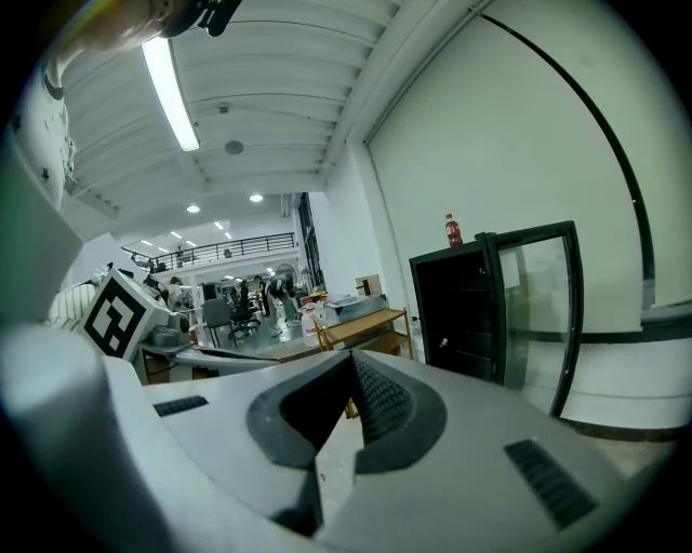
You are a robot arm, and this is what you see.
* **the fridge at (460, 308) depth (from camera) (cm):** 76.7
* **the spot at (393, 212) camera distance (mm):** 1591
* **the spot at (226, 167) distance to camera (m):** 1.862
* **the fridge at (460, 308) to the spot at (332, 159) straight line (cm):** 244.6
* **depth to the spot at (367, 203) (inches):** 63.6
